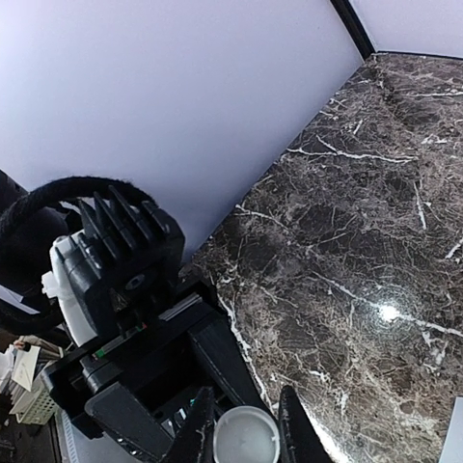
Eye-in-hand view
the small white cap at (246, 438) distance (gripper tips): 2.6 centimeters
